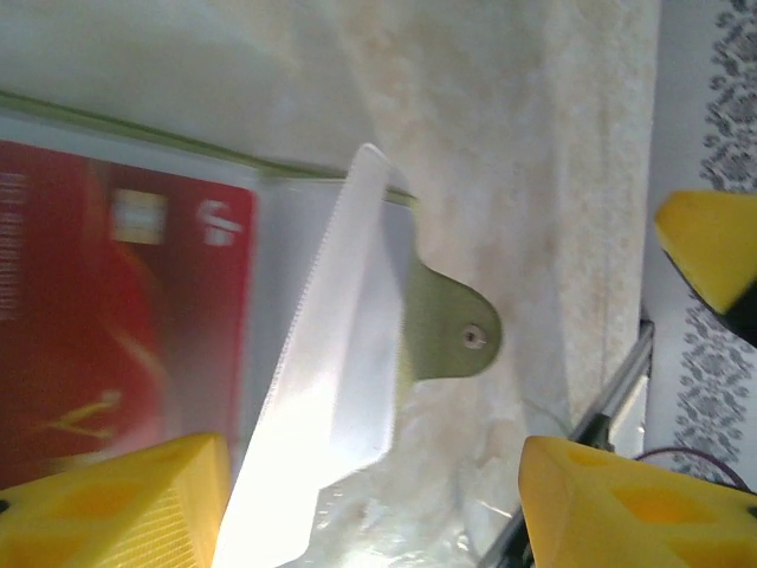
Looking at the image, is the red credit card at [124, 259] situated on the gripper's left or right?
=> left
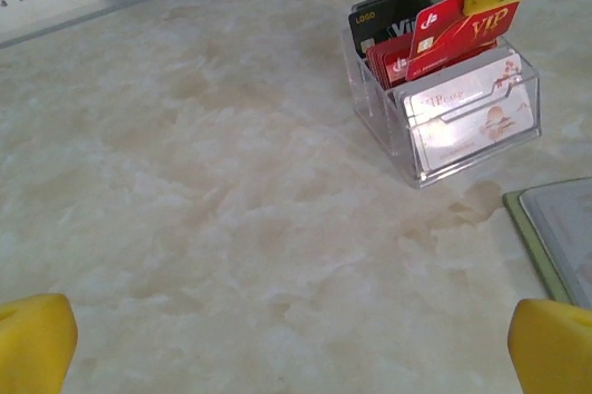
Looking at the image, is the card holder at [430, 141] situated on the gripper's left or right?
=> right
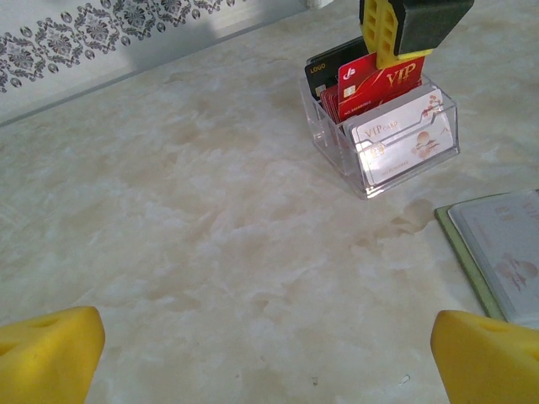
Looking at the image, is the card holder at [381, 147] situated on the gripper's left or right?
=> right
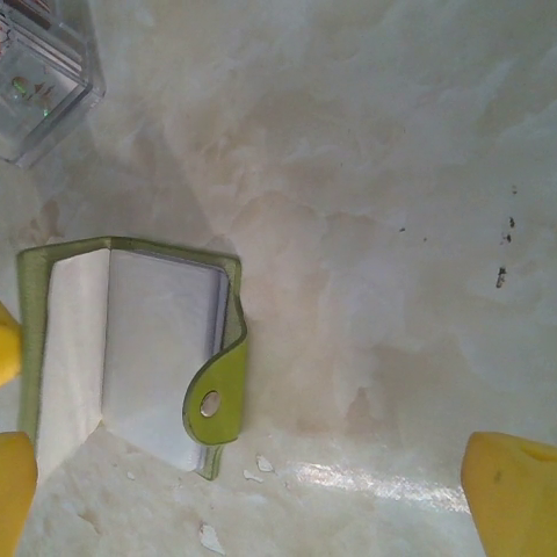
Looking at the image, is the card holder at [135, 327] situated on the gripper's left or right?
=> left
